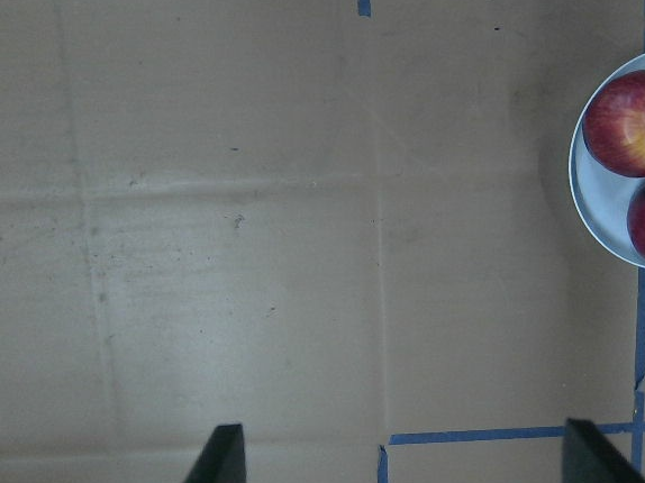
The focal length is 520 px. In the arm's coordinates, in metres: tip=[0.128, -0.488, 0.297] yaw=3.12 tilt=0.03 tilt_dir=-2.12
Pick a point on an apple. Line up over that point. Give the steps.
Apple: at (643, 119)
Spot straight below the gripper: (373, 287)
Gap right in the image: about 0.191 m
Gap up in the image: about 0.127 m
Image right, in the arm's axes = (cos(yaw), sin(yaw)) = (cos(3.12), sin(3.12)) = (-1.000, 0.022)
Image up, in the arm's axes = (-sin(yaw), cos(yaw)) = (-0.022, -1.000)
Move = gap right * image right + gap up * image up = 0.191 * (-1.000, 0.022) + 0.127 * (-0.022, -1.000) = (-0.194, -0.123) m
Goal = tip + move = (0.128, -0.488) + (-0.194, -0.123) = (-0.066, -0.611) m
Length of the move = sqrt((-0.194)^2 + (-0.123)^2) = 0.230 m
Lined up already (within 0.02 m)? 0.230 >= 0.02, so no
